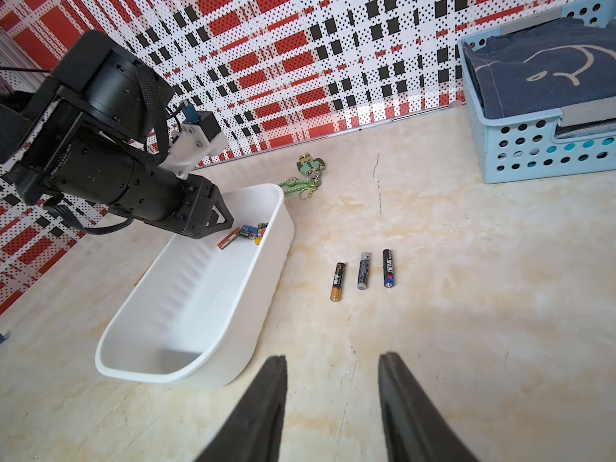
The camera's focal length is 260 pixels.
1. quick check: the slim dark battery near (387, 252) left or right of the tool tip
right
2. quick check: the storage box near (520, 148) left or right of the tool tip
right
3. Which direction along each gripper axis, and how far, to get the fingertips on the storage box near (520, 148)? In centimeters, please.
right 20 cm, up 4 cm, forward 22 cm
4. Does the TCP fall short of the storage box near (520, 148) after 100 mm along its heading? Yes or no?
yes
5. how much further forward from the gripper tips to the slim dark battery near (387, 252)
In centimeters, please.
roughly 19 cm
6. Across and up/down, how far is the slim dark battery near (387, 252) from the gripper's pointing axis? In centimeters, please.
right 6 cm, down 7 cm
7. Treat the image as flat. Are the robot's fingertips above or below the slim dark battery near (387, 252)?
below
